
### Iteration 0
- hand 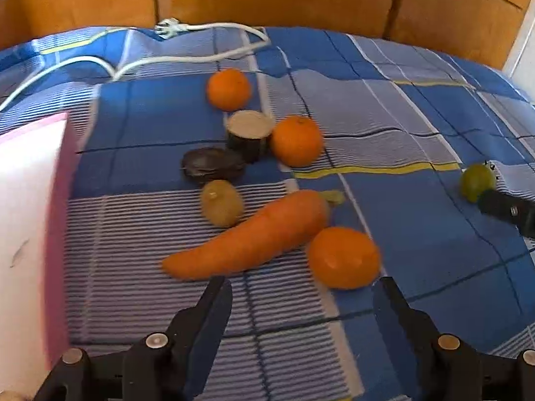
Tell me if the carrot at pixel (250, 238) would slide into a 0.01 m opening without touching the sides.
No.

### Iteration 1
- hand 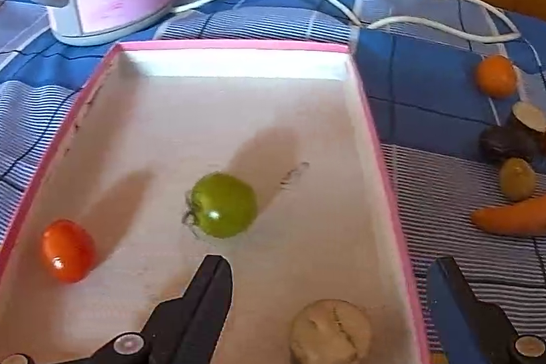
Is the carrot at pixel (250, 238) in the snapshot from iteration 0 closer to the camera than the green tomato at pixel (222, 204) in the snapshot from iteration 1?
Yes.
